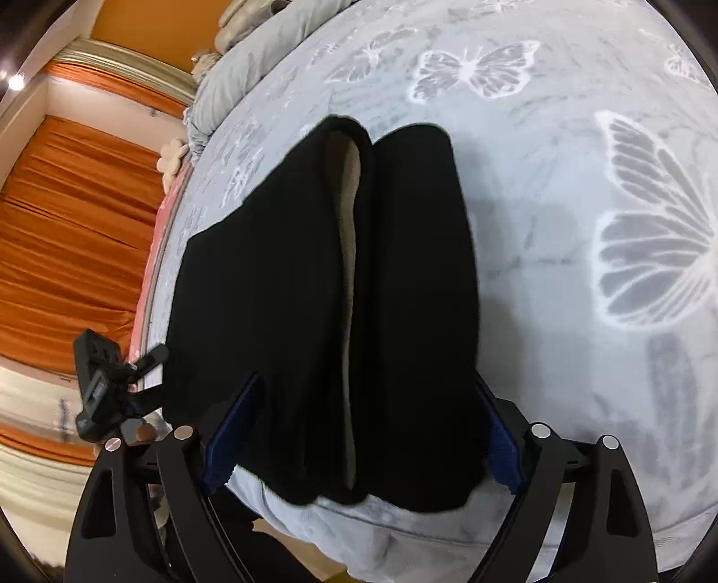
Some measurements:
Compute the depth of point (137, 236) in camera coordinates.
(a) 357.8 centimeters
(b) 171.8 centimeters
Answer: b
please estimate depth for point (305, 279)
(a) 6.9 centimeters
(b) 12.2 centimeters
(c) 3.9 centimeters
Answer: b
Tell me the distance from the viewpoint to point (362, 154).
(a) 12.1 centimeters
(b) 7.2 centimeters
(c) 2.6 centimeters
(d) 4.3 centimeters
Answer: a
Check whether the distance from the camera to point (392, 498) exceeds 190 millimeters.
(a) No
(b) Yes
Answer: a
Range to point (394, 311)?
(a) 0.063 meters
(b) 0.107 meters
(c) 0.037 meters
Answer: b
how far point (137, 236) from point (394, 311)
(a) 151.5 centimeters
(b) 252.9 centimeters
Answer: b
